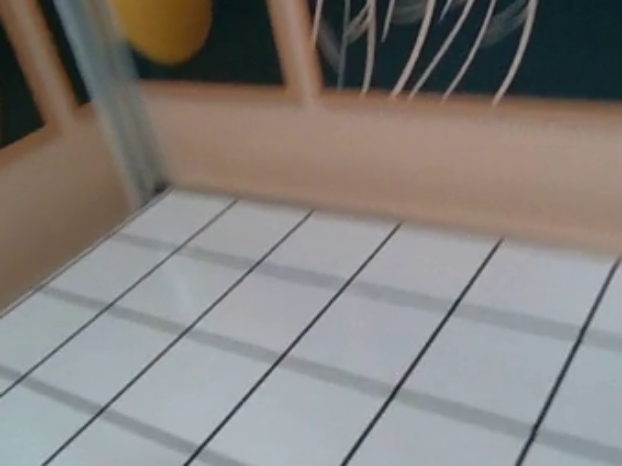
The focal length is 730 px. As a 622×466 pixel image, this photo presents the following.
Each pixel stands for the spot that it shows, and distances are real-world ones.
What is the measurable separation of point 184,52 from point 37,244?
26.1 centimetres

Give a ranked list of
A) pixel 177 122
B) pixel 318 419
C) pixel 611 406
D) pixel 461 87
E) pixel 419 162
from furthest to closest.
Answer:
pixel 177 122, pixel 419 162, pixel 461 87, pixel 318 419, pixel 611 406

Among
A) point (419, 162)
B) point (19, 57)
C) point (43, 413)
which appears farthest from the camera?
point (19, 57)

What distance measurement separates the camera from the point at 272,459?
1.536 ft

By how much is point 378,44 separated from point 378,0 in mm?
38

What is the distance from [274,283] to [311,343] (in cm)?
9.7

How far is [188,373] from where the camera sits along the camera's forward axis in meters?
0.562

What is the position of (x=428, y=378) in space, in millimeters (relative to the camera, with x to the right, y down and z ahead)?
(83, 103, 503)

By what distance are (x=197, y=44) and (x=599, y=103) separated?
0.409m

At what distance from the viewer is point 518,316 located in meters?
0.541

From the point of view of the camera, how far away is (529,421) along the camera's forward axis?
0.452 metres

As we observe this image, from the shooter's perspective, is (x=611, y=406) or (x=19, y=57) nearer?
(x=611, y=406)

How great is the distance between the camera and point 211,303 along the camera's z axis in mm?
638

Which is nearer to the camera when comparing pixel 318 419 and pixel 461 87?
pixel 318 419

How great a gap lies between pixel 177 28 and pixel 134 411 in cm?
41.9

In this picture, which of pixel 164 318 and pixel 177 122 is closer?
pixel 164 318

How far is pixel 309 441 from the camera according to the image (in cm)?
47.6

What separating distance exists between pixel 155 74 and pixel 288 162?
0.188 m

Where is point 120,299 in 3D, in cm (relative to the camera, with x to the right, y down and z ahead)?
(-17.6, 6.2, 67.1)

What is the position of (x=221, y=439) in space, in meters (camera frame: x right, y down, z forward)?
(-0.062, 0.143, 0.494)

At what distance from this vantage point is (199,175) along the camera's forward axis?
0.874 m

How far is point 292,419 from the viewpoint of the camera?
496 mm

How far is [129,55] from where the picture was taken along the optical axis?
32.83 inches
